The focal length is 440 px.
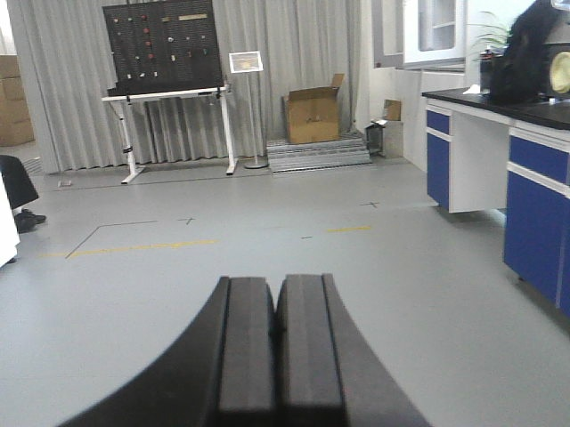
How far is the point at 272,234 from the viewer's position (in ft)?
8.91

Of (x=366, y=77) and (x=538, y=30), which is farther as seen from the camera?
(x=366, y=77)

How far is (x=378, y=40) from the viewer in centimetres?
359.4

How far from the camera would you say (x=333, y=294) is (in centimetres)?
10.7

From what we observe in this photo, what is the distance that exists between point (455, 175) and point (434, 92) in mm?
539

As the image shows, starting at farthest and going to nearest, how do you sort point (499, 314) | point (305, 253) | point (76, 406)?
point (305, 253) → point (499, 314) → point (76, 406)

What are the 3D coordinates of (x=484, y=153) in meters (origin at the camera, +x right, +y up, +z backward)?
(1.169, 0.224, -2.487)

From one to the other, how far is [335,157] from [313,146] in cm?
28.8

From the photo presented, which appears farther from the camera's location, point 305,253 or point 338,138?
point 338,138

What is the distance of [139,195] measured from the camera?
3871 mm

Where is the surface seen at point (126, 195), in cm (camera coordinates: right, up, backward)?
(-131.7, -1.7, -390.5)

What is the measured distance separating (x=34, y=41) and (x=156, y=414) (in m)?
5.47

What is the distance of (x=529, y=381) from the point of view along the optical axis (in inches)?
53.97

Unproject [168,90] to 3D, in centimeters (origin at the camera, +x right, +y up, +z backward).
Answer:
(-99.8, 96.4, -411.9)

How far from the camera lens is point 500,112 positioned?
6.040 feet

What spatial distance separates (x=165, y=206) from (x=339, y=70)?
2.48 metres

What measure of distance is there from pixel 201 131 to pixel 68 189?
58.34 inches

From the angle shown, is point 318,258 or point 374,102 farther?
point 374,102

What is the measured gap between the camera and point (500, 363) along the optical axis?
4.801ft

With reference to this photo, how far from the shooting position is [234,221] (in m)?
2.99

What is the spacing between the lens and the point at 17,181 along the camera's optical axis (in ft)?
10.63

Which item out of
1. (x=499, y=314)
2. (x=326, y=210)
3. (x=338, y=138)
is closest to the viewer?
(x=499, y=314)

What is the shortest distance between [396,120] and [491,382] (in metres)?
3.32
